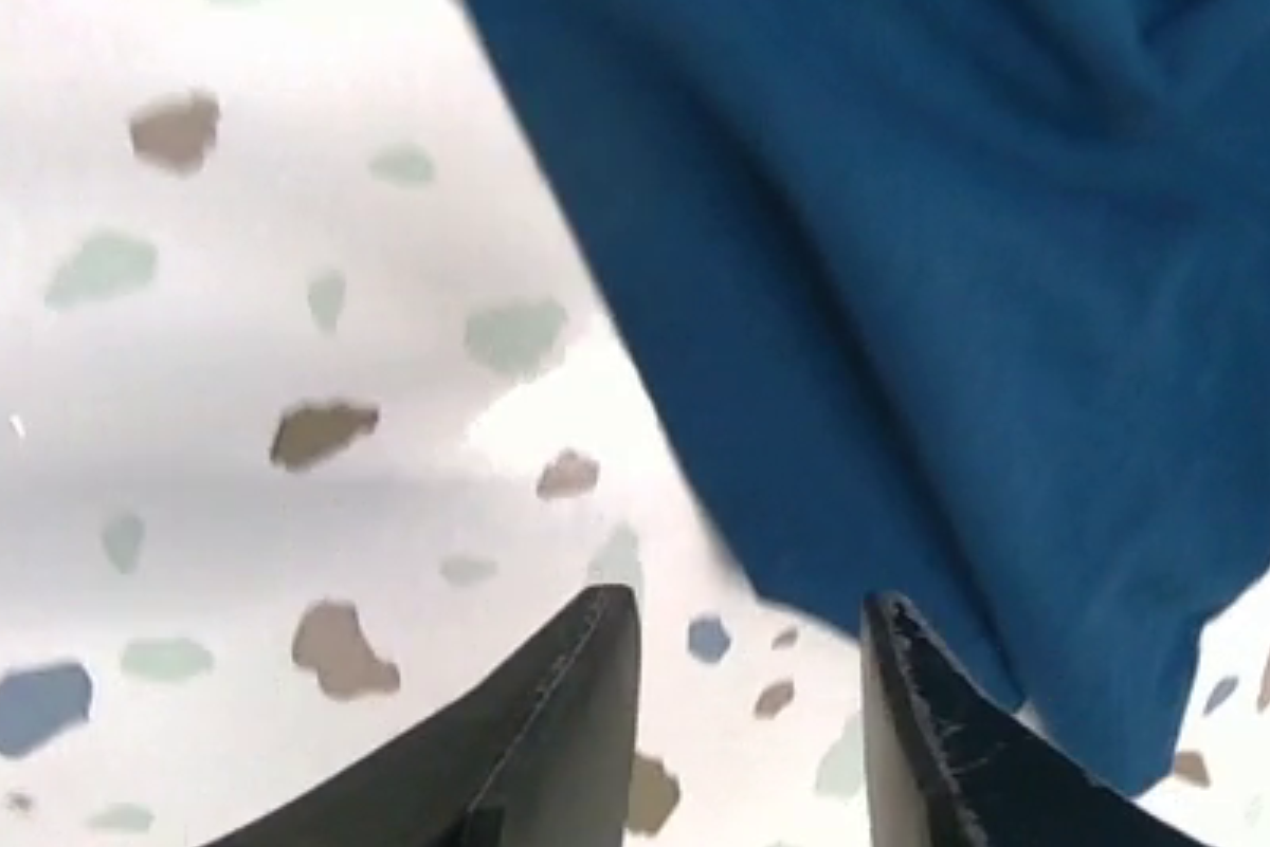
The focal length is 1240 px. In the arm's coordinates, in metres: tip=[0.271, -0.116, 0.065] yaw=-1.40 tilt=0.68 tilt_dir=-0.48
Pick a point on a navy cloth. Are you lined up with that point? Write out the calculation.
Navy cloth: pixel (1001, 33)
Spot straight below the gripper: (595, 457)
Offset right in the picture ≈ 0.066 m
Offset up in the picture ≈ 0.066 m
Picture right, in the arm's axes = (cos(yaw), sin(yaw)) = (cos(-1.40), sin(-1.40)) = (0.170, -0.985)
Picture up, in the arm's axes = (-sin(yaw), cos(yaw)) = (0.985, 0.170)
Move = offset right * picture right + offset up * picture up = 0.066 * (0.170, -0.985) + 0.066 * (0.985, 0.170) = (0.076, -0.054) m
Target = tip + move = (0.271, -0.116) + (0.076, -0.054) = (0.347, -0.170) m
Length of the move = sqrt(0.076^2 + (-0.054)^2) = 0.093 m
Lined up (within 0.02 m)? 0.093 >= 0.02, so no
